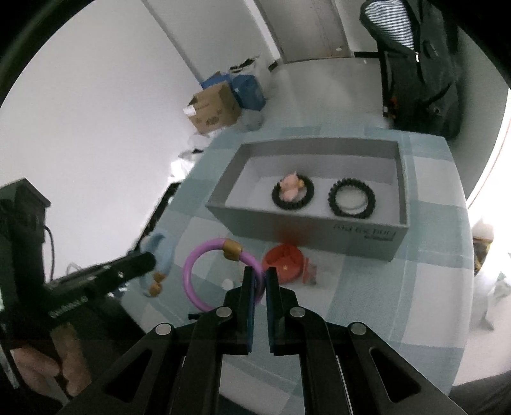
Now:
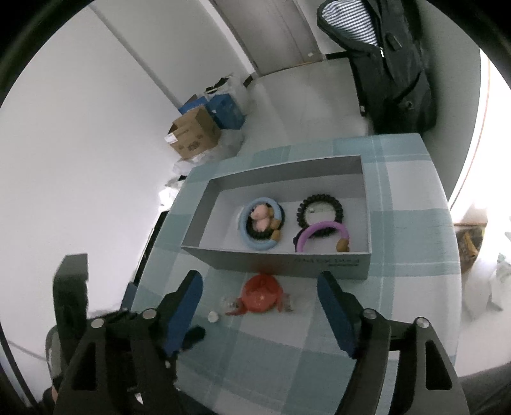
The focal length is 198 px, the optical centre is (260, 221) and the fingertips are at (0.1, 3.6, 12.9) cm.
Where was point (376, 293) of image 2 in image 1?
[400, 275]
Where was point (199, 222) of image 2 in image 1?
[226, 182]
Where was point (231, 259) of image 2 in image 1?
[255, 224]
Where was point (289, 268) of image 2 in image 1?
[318, 239]
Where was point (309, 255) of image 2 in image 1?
[350, 222]
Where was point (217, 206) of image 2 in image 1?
[245, 171]
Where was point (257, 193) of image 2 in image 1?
[286, 165]
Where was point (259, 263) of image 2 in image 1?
[287, 229]
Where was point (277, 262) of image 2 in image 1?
[308, 229]
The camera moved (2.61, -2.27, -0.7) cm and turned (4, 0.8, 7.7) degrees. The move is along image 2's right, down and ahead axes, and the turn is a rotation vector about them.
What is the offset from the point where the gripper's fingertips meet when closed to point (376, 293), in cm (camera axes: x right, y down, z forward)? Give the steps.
In image 1: (400, 275)
Lens distortion: too large to triangulate
Depth: about 14.5 cm
Right of the camera: about 10.3 cm
Down from the camera: about 6.4 cm
Offset = (right, down, depth) - fingertips = (10.3, 6.4, 14.5) - (0.1, 3.6, 12.9) = (10.2, 2.8, 1.6) cm
Would closing now pinch that exact spot? no
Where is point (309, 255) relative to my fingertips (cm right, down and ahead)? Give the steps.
In image 1: (350, 222)
Lens distortion: too large to triangulate
Depth: about 13.2 cm
Right of the camera = (x - centre x) * depth / focal length = (309 - 260) * 13.2 / 198 = 3.3 cm
Down from the camera = (y - centre y) * depth / focal length = (255 - 221) * 13.2 / 198 = 2.3 cm
Offset = (right, down, depth) - fingertips = (3.3, 2.3, 13.2) - (0.1, 3.6, 12.9) = (3.2, -1.3, 0.3) cm
Would closing now pinch that exact spot? maybe
